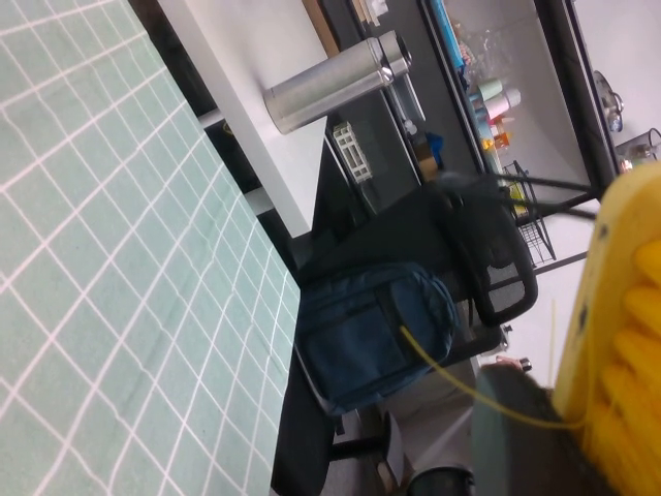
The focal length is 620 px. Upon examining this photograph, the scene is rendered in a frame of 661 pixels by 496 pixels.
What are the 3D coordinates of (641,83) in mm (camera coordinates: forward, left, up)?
(1561, -782, 431)

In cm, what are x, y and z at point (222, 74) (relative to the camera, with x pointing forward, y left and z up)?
(75.4, 12.5, 21.9)

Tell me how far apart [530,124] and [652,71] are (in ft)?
1.038

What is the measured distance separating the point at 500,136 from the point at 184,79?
1.013 metres

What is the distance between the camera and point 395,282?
1234 mm

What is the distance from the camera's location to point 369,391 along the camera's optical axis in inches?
49.34

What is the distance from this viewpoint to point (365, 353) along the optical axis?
1246mm

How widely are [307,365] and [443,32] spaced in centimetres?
89.8

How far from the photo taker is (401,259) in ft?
4.190

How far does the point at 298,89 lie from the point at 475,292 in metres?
0.650

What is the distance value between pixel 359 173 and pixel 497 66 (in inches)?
17.51

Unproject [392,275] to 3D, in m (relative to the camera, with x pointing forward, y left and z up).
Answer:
(1.233, -0.131, -0.038)

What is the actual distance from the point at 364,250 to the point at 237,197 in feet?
1.700

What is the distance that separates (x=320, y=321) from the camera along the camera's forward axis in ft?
4.128

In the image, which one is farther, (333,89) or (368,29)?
(368,29)

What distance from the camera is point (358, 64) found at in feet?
2.560

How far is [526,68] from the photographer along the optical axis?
1.572 meters

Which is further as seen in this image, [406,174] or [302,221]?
[406,174]

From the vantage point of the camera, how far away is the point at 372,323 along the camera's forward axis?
48.96 inches

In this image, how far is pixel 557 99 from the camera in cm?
157.6

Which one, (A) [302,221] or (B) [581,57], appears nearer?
(A) [302,221]
